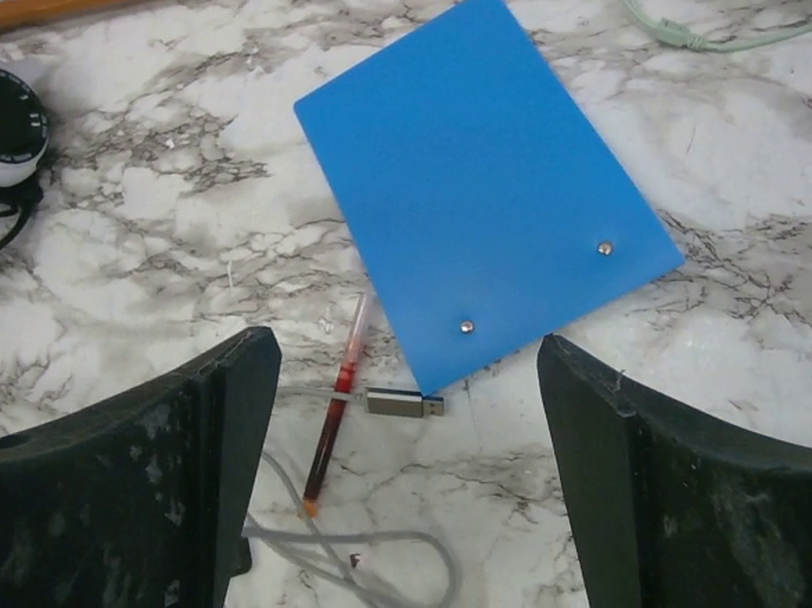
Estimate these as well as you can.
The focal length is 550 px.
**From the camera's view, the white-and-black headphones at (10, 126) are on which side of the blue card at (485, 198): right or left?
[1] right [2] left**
[2]

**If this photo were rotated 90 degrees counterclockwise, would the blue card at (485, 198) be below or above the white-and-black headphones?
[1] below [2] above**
[2]

